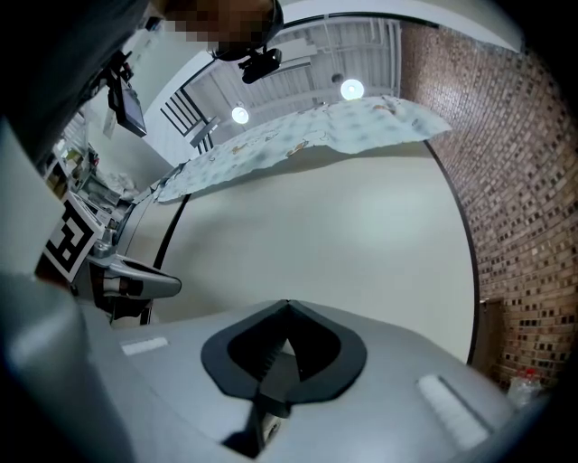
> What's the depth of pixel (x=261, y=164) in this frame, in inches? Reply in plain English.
It's 13.9 inches away.
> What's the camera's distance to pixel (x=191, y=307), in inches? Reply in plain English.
Estimated at 10.7 inches.
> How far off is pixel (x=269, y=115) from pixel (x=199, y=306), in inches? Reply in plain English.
150.4 inches or so.
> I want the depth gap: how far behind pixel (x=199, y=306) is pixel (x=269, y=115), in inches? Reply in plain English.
Something like 94.3 inches.
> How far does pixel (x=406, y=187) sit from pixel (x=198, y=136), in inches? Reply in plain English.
Looks like 131.6 inches.
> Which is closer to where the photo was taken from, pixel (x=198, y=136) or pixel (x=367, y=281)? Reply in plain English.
Pixel (x=367, y=281) is closer.
